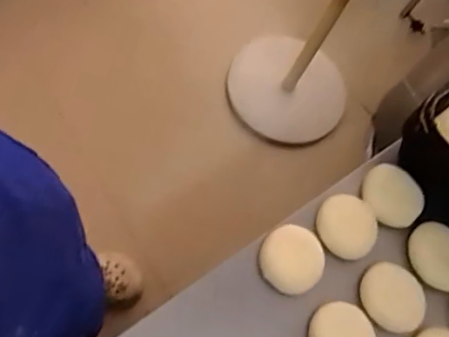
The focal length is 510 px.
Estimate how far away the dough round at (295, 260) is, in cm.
51.4
